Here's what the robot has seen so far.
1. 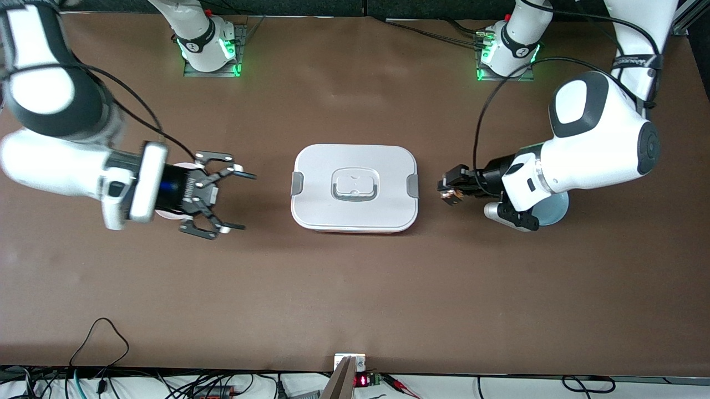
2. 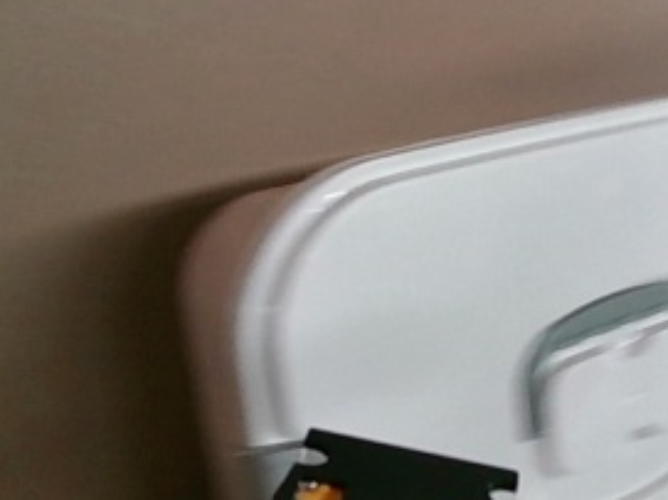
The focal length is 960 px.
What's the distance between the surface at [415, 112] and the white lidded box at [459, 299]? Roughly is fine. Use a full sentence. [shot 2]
The distance from the surface at [415, 112] to the white lidded box at [459, 299] is 19cm.
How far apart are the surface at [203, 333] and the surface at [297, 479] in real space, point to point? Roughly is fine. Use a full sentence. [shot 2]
The surface at [203, 333] and the surface at [297, 479] are 26cm apart.
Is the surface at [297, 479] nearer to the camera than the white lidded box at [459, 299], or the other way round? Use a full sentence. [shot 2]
Of the white lidded box at [459, 299] and the surface at [297, 479], the lower depth value goes to the surface at [297, 479].
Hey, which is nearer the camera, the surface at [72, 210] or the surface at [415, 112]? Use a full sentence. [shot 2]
For the surface at [72, 210] versus the surface at [415, 112], closer to the camera is the surface at [72, 210].
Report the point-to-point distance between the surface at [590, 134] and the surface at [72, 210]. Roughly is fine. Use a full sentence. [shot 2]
From the surface at [590, 134] to the surface at [72, 210] it is 23cm.
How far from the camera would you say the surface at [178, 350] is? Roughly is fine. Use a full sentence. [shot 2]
The depth at the surface at [178, 350] is 47cm.
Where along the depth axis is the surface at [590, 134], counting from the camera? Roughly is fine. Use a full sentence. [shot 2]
The depth of the surface at [590, 134] is 37cm.
